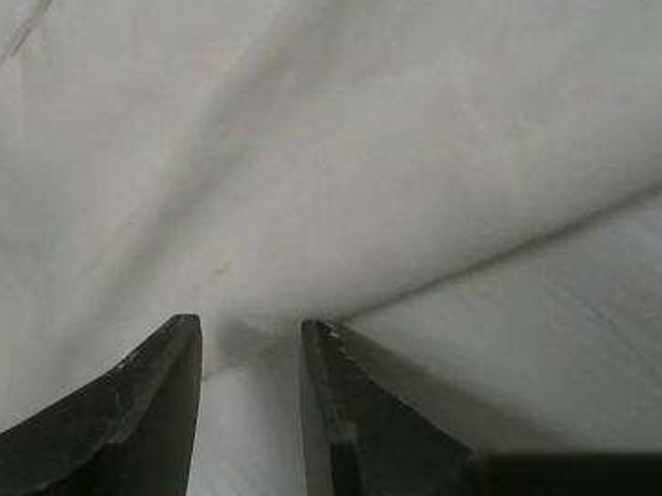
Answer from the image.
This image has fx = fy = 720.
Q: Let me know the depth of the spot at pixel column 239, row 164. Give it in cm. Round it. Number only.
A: 16
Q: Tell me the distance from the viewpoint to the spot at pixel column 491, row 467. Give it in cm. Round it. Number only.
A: 4
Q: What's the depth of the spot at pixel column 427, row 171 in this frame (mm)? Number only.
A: 127
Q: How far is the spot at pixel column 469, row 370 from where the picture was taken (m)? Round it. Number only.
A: 0.12
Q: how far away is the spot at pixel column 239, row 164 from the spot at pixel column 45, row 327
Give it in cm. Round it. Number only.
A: 10
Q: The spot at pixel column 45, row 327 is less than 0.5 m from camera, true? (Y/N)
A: Y
